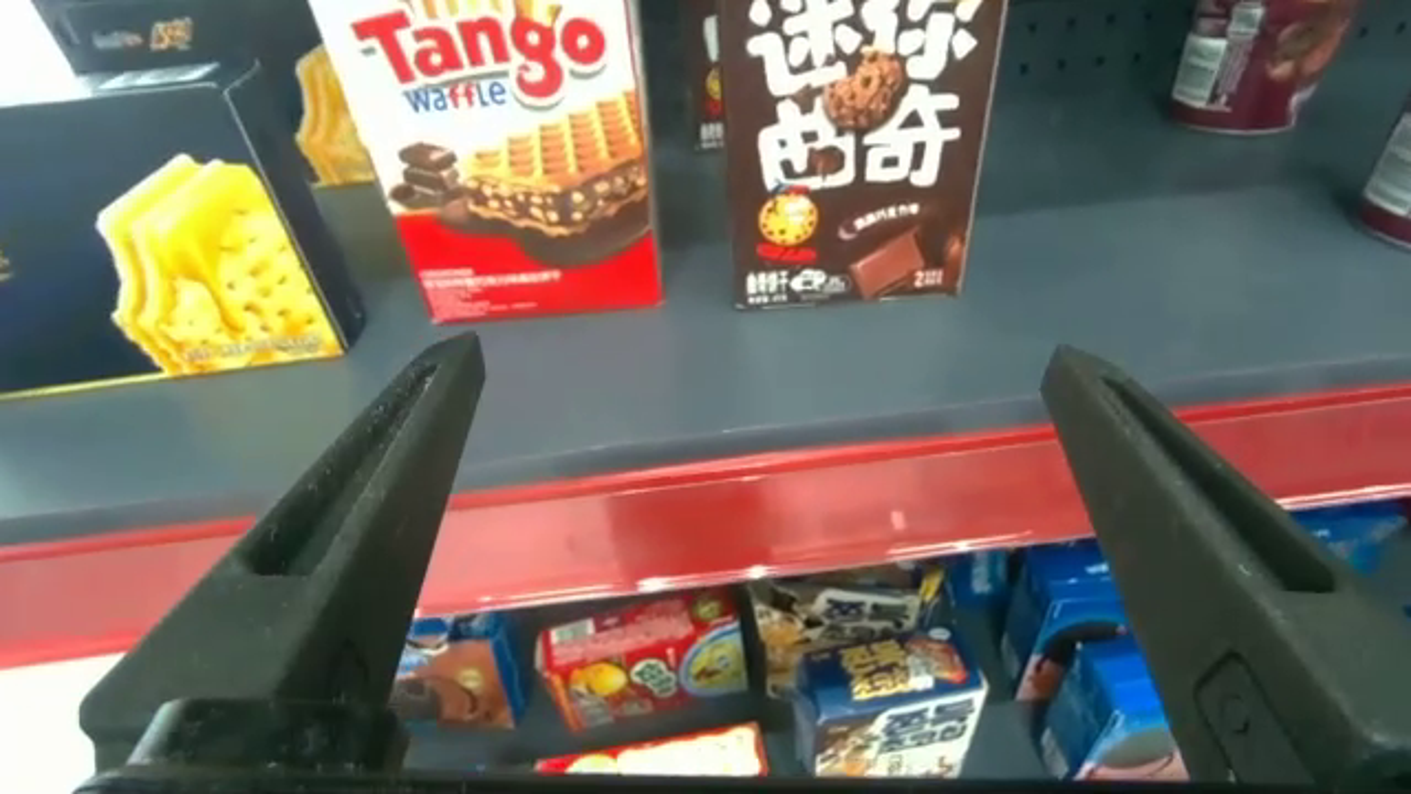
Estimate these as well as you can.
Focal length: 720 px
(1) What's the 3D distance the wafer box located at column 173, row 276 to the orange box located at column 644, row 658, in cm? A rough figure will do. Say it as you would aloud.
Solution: Forty-two centimetres.
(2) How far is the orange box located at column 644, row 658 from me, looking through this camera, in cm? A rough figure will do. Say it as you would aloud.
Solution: Fifty-six centimetres.
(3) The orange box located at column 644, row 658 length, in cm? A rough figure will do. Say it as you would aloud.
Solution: Fifteen centimetres.
